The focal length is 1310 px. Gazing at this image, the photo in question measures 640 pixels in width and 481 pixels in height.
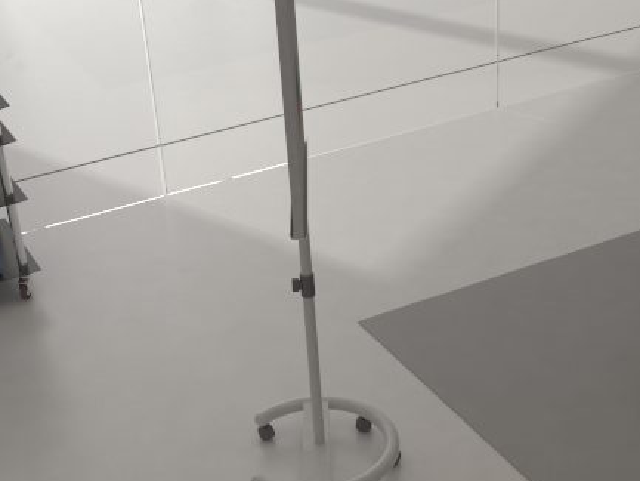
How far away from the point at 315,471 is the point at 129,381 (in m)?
1.02

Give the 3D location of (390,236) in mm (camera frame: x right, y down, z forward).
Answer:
(312, -19, 5754)

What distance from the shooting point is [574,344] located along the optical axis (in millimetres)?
4881

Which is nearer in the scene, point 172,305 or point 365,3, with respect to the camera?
point 172,305

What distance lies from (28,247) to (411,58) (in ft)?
6.96

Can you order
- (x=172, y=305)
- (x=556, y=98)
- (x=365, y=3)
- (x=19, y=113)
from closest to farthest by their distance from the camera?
(x=172, y=305) → (x=19, y=113) → (x=365, y=3) → (x=556, y=98)

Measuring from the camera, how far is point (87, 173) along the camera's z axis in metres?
6.03

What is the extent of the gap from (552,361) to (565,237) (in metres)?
0.99

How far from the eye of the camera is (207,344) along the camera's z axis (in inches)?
199

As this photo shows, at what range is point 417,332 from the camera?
5.02m

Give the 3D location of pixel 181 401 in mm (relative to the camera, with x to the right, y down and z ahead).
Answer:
(-500, 581, 4719)

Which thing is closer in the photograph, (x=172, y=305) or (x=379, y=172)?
(x=172, y=305)

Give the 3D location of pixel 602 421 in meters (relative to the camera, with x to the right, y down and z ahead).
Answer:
(0.96, 0.62, 4.45)

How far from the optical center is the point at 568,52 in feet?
23.1

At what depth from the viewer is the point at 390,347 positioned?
4945 millimetres

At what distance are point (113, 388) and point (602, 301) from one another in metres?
1.92

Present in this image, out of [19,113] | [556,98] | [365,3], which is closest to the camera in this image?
[19,113]

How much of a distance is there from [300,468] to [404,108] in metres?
2.80

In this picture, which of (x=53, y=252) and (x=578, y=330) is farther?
(x=53, y=252)

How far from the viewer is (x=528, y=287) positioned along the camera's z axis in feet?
17.3

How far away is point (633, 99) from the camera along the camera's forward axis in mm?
6949

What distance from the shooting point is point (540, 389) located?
4631mm

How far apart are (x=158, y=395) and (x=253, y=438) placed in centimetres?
46
